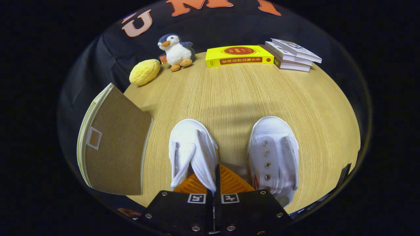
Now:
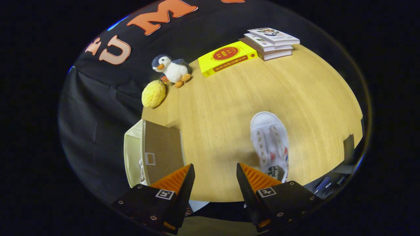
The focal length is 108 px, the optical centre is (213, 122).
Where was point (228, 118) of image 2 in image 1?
[218, 115]
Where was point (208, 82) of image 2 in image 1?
[208, 72]
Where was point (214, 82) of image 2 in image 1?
[216, 73]
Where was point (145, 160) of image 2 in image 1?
[86, 137]
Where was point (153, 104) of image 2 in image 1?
[138, 81]
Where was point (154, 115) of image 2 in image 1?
[135, 93]
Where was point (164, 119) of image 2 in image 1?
[143, 100]
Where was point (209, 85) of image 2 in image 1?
[209, 75]
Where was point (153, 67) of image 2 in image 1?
[159, 43]
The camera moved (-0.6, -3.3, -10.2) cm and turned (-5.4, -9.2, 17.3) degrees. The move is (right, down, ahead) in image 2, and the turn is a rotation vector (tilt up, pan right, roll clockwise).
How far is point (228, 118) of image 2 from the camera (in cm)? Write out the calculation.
Match in image 1: (218, 115)
Lens distortion: small
With the camera's turn undone = (218, 115) rotated by (5.4, 9.2, -17.3) degrees = (232, 101)
Parallax in y = 101 − 118 = -17 px
Pixels from centre = 101 − 122 = -21 px
Depth = (focal length × move down − pixels from centre × move ahead) ÷ parallax = (108 × (-3.3) − (-21) × (-10.2)) ÷ (-17) = (-356.4 − 214.2) ÷ (-17) = -570.6 ÷ (-17) = 33.6 cm
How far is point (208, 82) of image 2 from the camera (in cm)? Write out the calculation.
Match in image 1: (208, 72)
Lens distortion: too large to triangulate
Estimated depth ≈ 42.5 cm
